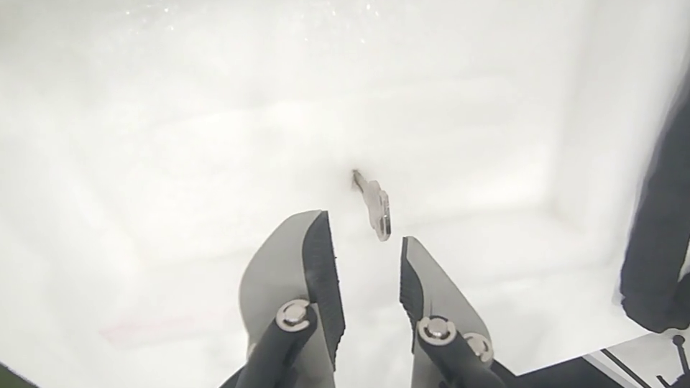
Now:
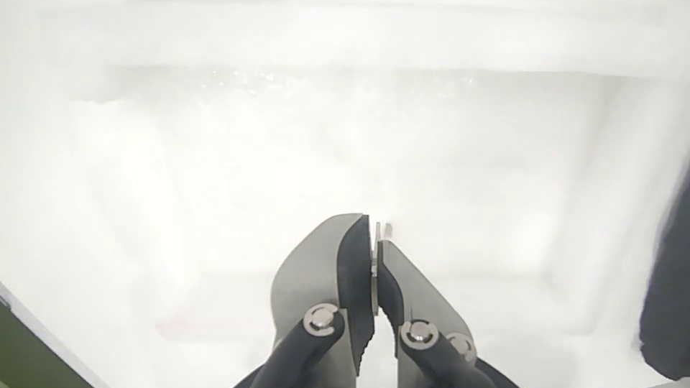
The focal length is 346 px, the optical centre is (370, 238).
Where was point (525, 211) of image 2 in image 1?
[500, 162]
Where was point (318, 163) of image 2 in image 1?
[253, 119]
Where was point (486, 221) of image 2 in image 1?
[457, 176]
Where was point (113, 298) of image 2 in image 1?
[39, 300]
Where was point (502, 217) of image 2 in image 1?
[474, 170]
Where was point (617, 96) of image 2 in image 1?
[598, 20]
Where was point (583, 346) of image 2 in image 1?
[565, 304]
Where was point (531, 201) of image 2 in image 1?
[506, 150]
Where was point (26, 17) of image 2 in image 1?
out of view
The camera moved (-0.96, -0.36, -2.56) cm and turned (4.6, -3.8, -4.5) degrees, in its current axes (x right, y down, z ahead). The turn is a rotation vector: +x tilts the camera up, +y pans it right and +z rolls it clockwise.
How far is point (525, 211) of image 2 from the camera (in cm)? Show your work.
Match in image 1: (500, 162)
Lens distortion: small
Corrected for the turn = (500, 162) rotated by (-4.6, 3.8, 4.5) degrees = (530, 200)
Parallax in y = 200 - 211 = -11 px
Pixels from centre = 200 - 238 = -38 px
Depth = (focal length * move down - pixels from centre * move ahead) / parallax = (346 * (-0.36) - (-38) * (-2.56)) / (-11) = (-124.56 - 97.28) / (-11) = -221.84 / (-11) = 20.2 cm
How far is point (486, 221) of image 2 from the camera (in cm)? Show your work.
Match in image 1: (457, 176)
Lens distortion: small
Corrected for the turn = (457, 176) rotated by (-4.6, 3.8, 4.5) degrees = (484, 211)
Parallax in y = 211 - 221 = -10 px
Pixels from centre = 211 - 238 = -27 px
Depth = (focal length * move down - pixels from centre * move ahead) / parallax = (346 * (-0.36) - (-27) * (-2.56)) / (-10) = (-124.56 - 69.12) / (-10) = -193.68 / (-10) = 19.4 cm
